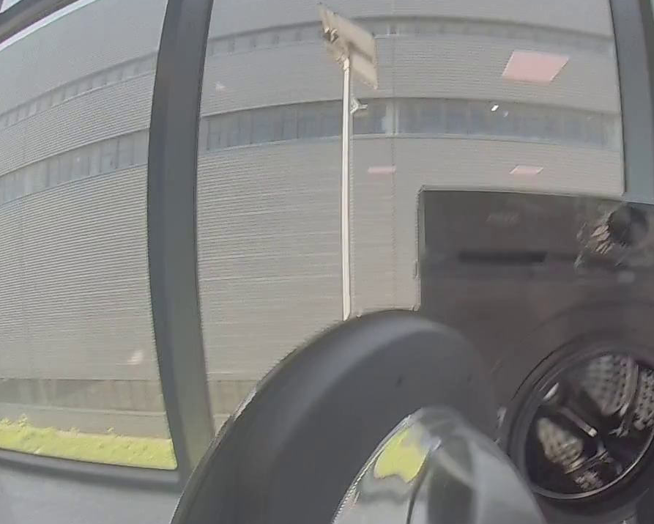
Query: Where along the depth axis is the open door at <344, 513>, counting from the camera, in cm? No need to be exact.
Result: 21 cm
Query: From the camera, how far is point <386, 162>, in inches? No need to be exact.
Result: 46 in
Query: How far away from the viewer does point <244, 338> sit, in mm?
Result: 1243 mm
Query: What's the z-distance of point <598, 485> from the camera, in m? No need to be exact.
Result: 0.49 m
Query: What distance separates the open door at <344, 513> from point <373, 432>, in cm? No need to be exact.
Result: 6 cm
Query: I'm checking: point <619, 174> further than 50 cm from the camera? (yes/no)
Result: yes
